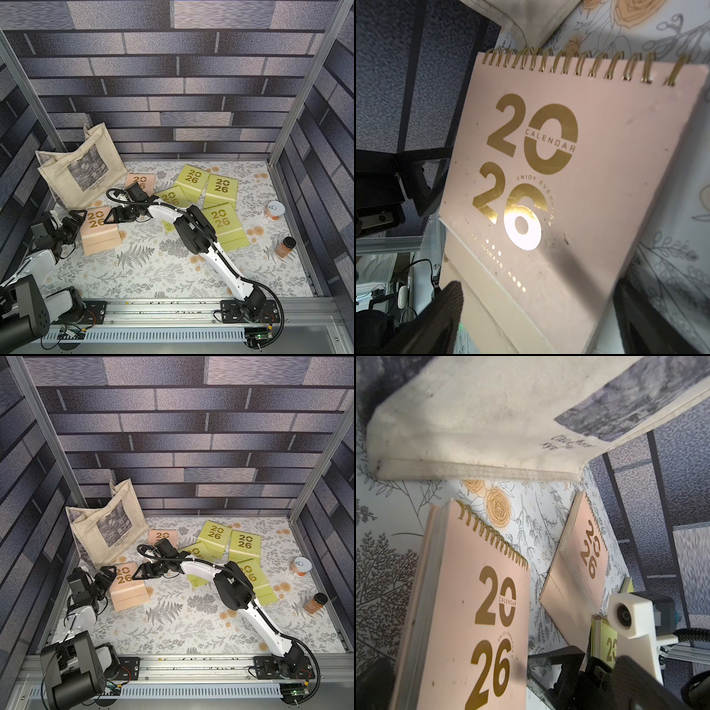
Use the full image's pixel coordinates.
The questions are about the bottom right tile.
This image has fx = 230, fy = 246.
The off-center distance of the cream tote bag at pixel [489, 407] from the gripper centerline is 0.7 cm left.
To be aimed dead at the cream tote bag at pixel [489, 407], I should move in my camera view up.
The distance between the lens and the cream tote bag at pixel [489, 407] is 12.8 cm.
